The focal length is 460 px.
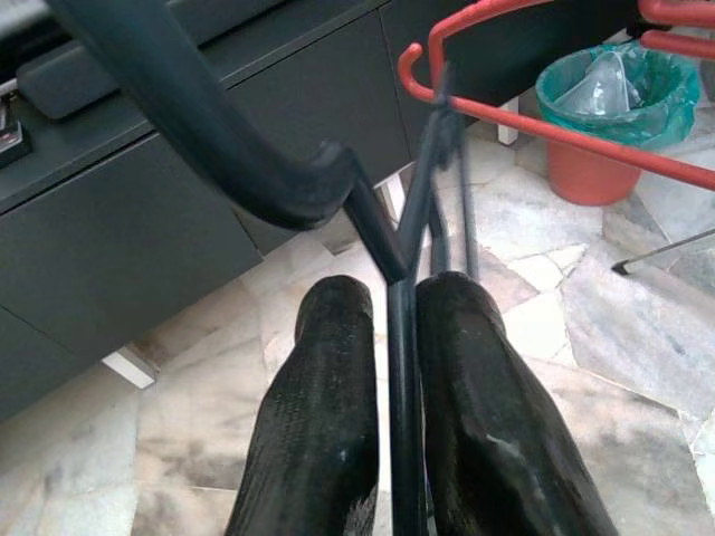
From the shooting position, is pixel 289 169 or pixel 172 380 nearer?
pixel 289 169

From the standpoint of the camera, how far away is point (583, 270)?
921mm

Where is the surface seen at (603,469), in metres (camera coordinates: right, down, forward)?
(0.377, 0.315, 0.698)

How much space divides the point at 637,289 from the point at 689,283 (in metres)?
0.09

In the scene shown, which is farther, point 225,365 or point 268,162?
point 225,365

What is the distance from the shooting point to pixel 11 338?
70.3 cm

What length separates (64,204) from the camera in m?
0.63

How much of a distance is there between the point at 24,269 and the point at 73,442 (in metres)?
0.51

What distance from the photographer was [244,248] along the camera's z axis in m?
0.83

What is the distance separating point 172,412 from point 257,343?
0.23 meters

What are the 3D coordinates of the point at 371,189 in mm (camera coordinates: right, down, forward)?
(2, -15, 85)

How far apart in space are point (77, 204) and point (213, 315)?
505mm

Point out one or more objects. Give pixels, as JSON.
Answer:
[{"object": "thin black wire hanger", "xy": [279, 183]}]

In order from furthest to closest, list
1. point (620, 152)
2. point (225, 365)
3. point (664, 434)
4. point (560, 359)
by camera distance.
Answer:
point (225, 365) → point (560, 359) → point (664, 434) → point (620, 152)

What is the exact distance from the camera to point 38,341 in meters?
0.73

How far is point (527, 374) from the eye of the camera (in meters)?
0.07

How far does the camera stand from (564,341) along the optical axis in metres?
0.84

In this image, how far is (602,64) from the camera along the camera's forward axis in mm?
901
